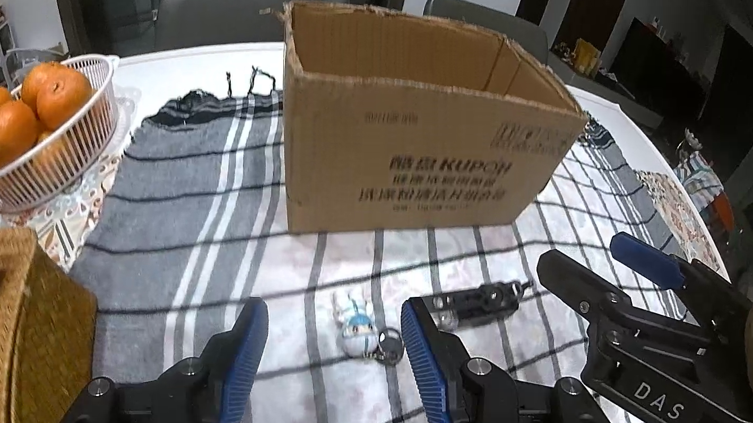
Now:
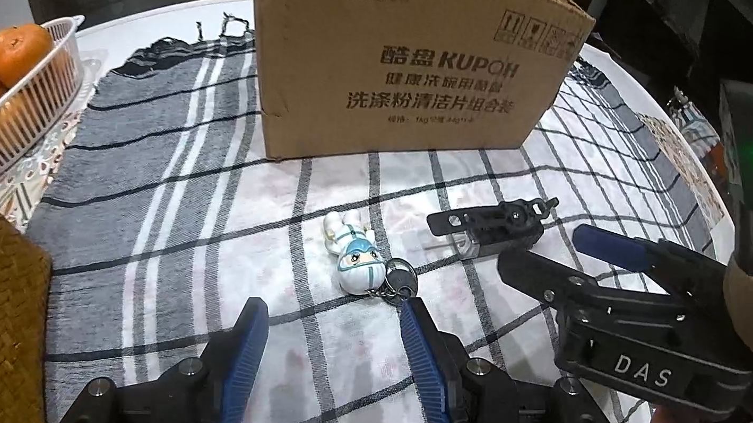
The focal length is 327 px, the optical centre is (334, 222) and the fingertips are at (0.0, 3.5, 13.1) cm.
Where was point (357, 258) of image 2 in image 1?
[357, 329]
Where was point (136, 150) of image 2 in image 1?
[172, 208]
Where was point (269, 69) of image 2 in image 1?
[297, 172]
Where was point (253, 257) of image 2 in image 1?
[274, 319]
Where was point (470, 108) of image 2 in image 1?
[465, 198]
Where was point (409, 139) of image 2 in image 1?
[411, 220]
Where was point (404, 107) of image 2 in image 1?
[407, 199]
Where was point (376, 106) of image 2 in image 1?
[383, 199]
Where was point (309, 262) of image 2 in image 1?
[319, 326]
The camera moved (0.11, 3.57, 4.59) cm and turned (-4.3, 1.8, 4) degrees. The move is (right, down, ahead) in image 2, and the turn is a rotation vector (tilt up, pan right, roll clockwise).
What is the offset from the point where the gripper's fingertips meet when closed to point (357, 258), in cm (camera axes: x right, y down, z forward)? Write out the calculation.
Match in image 1: (357, 329)
Lens distortion: too large to triangulate
Depth by eye ≈ 16.8 cm
Right of the camera = (x - centre x) * depth / focal length = (357 - 334) * 16.8 / 327 = 1.2 cm
Down from the camera = (y - centre y) * depth / focal length = (258 - 222) * 16.8 / 327 = 1.8 cm
From the fingertips = (right, down, depth) - fingertips = (1.2, 1.8, 16.8) - (0.0, 3.5, 13.1) = (1.2, -1.7, 3.7) cm
Is that point where the fingertips would close? no
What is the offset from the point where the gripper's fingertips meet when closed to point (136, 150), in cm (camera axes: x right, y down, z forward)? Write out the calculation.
Match in image 1: (172, 208)
Lens distortion: too large to triangulate
Depth by eye ≈ 22.5 cm
Right of the camera ≈ -16.0 cm
Down from the camera ≈ -5.9 cm
From the fingertips = (right, down, depth) - fingertips = (-16.0, -5.9, 22.5) - (0.0, 3.5, 13.1) = (-16.0, -9.4, 9.4) cm
Is that point where the fingertips would close? no
